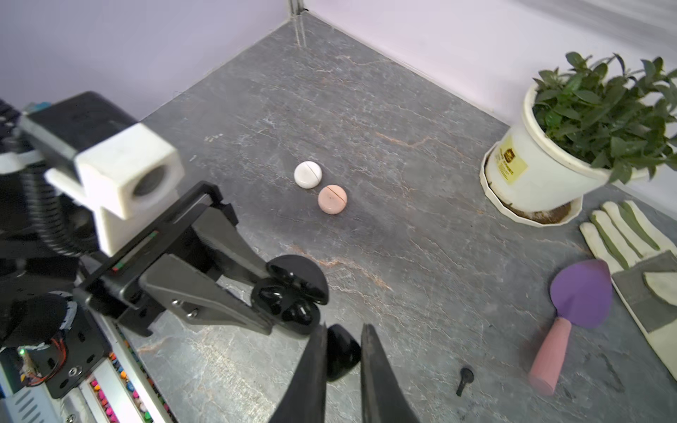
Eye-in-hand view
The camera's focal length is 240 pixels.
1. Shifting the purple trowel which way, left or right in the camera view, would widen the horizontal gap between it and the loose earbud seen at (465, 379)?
right
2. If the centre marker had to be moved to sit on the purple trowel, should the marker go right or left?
right
